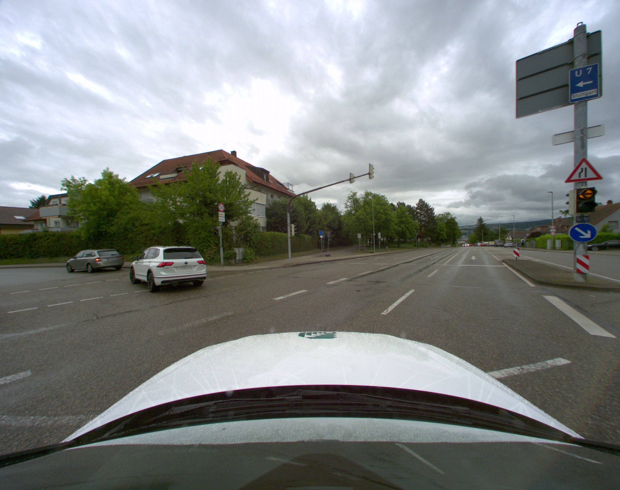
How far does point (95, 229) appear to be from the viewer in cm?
2246

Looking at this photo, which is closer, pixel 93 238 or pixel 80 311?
pixel 80 311

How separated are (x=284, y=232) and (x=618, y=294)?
24.0 m

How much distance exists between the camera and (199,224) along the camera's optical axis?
17032 mm

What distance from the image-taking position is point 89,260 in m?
14.6

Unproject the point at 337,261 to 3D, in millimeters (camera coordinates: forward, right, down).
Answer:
(21102, 2150, 1566)

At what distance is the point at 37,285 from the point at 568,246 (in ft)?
172

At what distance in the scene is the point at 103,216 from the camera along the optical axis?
22.8 m

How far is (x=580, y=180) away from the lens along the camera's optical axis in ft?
23.8

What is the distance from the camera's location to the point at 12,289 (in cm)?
919

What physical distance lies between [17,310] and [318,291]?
803 centimetres

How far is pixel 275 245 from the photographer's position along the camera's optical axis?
2349 cm

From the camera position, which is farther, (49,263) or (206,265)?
(49,263)

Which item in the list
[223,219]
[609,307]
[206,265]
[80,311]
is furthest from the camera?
[223,219]

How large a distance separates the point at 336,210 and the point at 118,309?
44583 millimetres

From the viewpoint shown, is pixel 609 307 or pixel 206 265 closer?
pixel 609 307

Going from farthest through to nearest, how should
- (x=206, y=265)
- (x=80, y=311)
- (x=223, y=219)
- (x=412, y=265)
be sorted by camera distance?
(x=223, y=219)
(x=412, y=265)
(x=206, y=265)
(x=80, y=311)

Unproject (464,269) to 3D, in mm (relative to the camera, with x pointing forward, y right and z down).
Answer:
(12146, 7878, 1335)

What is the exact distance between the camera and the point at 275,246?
929 inches

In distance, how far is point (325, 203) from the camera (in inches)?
1995

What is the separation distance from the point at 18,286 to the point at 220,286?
8958 mm

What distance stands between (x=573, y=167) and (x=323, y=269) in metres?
11.0

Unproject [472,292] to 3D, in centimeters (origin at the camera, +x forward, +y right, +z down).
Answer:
(676, 461, 140)
